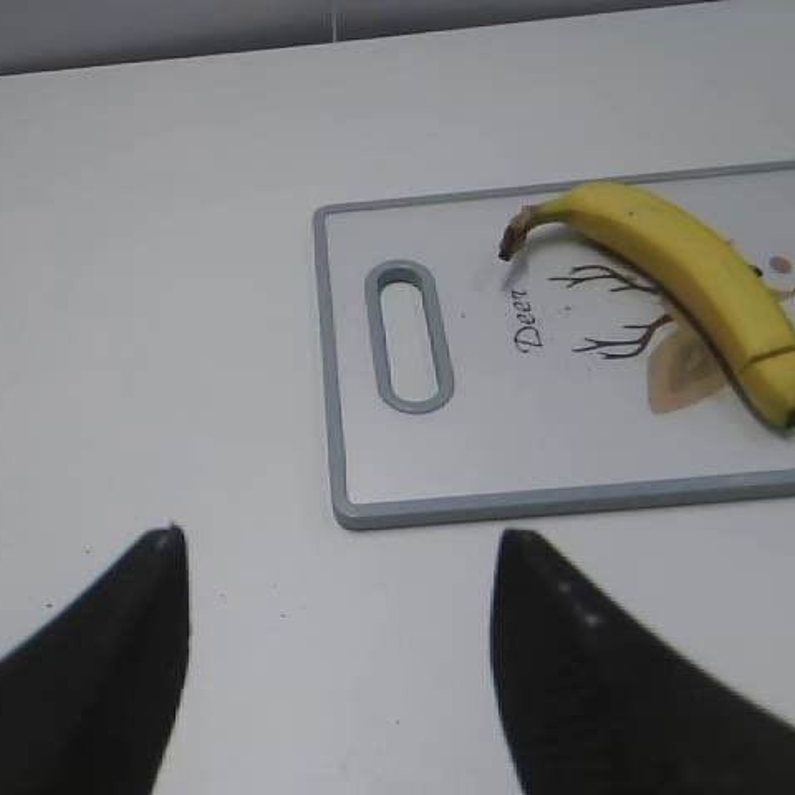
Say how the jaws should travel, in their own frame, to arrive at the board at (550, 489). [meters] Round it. You'd move 0.10 meters right, 0.11 meters down and 0.24 meters forward.
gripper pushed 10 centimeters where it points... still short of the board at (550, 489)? Yes
